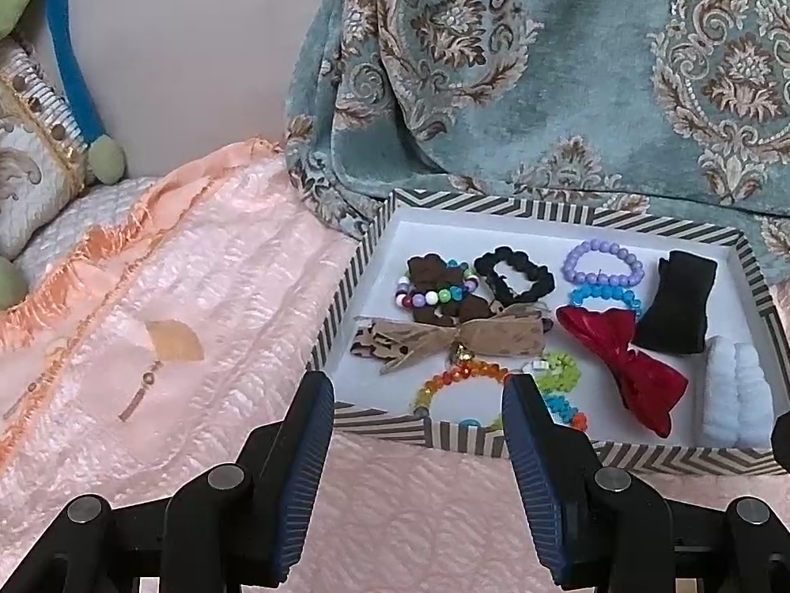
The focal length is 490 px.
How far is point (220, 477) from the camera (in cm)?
7.6
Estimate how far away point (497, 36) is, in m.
0.425
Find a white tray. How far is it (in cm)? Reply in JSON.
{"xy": [414, 223], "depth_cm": 45.1}
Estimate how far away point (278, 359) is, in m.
0.322
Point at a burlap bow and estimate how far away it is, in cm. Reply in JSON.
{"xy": [511, 334], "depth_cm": 32.3}
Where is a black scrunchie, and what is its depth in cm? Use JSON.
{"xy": [542, 280], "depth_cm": 37.9}
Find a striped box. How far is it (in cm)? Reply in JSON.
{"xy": [379, 423], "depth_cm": 27.8}
